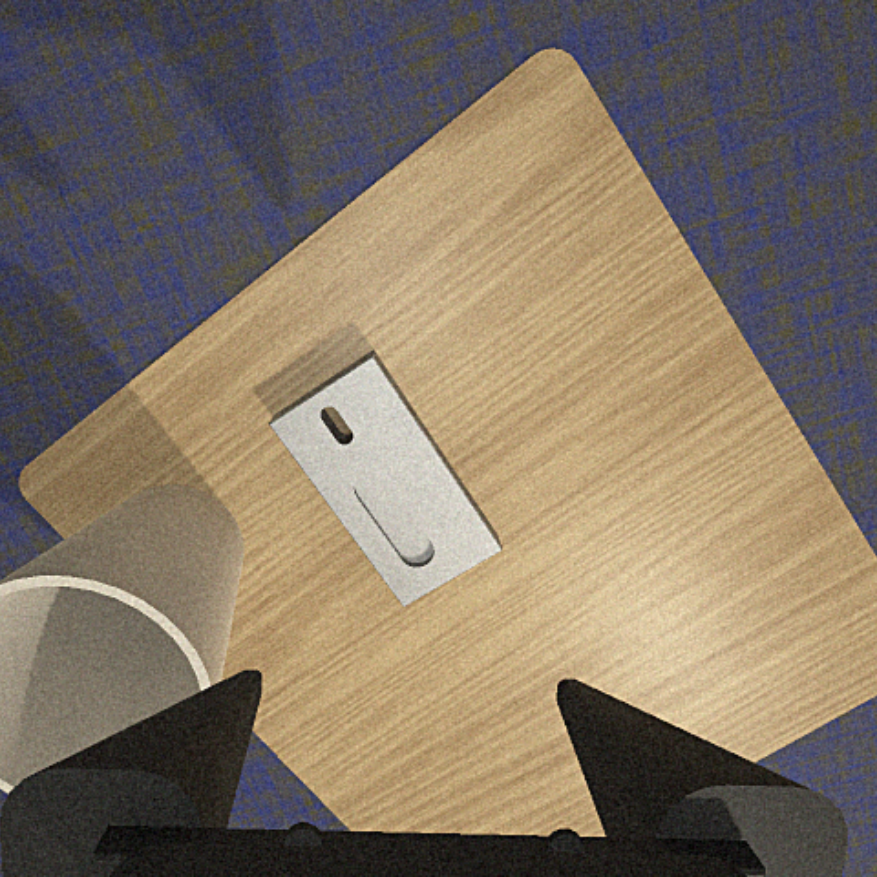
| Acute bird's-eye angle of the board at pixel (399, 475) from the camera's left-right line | 58 deg |
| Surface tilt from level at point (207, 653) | 84 deg |
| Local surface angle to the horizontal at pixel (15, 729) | 83 deg |
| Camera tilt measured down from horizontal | 72 deg |
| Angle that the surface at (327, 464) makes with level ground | 0 deg |
